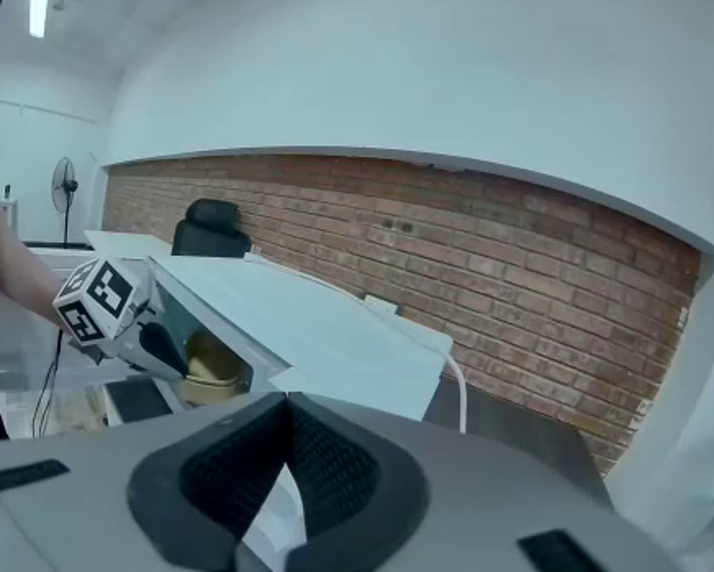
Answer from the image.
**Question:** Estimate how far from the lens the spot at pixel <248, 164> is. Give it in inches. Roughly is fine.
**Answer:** 44

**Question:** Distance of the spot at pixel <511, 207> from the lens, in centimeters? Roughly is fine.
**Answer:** 71

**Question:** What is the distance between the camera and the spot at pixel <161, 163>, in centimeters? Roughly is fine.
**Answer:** 154

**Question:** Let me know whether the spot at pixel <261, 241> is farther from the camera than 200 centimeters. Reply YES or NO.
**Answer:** NO

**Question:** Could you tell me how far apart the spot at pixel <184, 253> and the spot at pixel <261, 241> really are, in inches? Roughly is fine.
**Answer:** 19

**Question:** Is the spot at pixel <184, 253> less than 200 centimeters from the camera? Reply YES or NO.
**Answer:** YES

